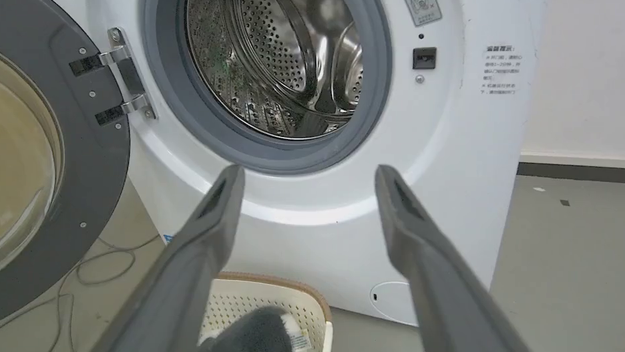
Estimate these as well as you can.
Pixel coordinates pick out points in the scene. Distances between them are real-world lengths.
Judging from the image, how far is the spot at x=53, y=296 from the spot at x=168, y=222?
About 428 millimetres.

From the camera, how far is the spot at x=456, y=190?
About 391 millimetres.

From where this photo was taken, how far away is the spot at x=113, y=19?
About 433 millimetres.

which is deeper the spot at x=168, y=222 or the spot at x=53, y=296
The spot at x=53, y=296.

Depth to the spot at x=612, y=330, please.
About 551 millimetres.

